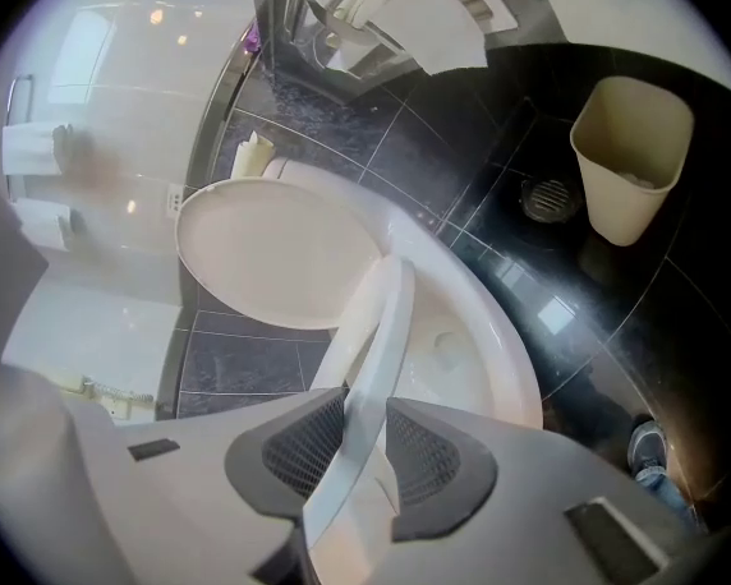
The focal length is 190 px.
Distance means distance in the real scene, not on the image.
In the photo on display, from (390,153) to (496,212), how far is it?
425 mm

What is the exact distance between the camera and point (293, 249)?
0.399 metres

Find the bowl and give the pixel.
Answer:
[482,336]

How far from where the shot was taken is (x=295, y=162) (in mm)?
377

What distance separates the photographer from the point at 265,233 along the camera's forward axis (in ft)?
1.204

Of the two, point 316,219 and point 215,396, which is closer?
point 316,219

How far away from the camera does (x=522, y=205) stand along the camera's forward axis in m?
0.517

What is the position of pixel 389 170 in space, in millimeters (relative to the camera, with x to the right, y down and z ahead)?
(76, -395, 565)

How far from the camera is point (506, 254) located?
0.552m

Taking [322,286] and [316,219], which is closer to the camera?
[316,219]

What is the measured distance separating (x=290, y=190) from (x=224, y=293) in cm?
30.4

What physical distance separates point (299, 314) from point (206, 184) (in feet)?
1.497

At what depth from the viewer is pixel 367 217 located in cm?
40.2

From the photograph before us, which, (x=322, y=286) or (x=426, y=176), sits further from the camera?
(x=426, y=176)

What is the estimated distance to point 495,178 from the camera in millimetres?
600

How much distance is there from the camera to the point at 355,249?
0.413 metres

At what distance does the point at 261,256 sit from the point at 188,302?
0.516m

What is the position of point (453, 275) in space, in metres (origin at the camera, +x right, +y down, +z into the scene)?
(0.138, -0.028, 0.289)
